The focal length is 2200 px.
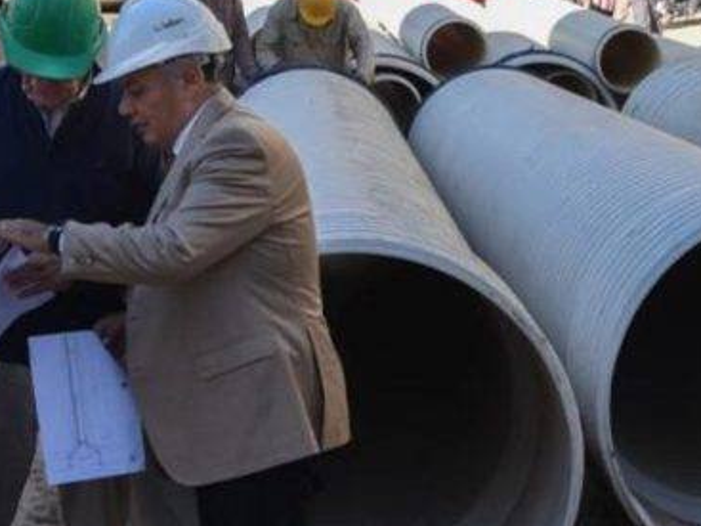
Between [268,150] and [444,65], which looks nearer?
[268,150]

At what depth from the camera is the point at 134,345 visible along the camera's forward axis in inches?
195

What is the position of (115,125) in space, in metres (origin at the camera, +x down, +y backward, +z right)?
(-0.33, -5.28, -0.56)

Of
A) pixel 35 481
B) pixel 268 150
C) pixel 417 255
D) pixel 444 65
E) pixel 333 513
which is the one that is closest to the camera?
pixel 268 150

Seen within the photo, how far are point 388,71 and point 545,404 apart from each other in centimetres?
955

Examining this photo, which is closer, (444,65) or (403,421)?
(403,421)

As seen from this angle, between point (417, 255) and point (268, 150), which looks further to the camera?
point (417, 255)

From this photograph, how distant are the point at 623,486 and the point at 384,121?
322cm

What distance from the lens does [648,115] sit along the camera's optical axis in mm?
10838

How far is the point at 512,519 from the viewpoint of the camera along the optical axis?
6.33 metres

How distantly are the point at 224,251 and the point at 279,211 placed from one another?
17 centimetres

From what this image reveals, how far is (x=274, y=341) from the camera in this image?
4.86 metres

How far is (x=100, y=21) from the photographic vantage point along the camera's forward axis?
5193 mm

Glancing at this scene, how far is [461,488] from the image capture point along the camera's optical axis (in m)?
6.70

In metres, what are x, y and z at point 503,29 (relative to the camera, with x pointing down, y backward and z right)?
(-2.12, -20.01, 1.39)

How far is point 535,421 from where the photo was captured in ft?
21.3

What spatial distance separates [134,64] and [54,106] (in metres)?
0.51

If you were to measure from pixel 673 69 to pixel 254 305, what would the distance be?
22.0 ft

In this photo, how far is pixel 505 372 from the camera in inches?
275

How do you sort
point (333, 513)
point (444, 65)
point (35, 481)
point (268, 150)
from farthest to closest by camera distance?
point (444, 65)
point (35, 481)
point (333, 513)
point (268, 150)

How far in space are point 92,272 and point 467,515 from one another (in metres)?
2.10

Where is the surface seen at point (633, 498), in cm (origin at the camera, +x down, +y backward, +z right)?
(68, -635, 82)

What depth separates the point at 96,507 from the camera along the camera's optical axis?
5.32 meters
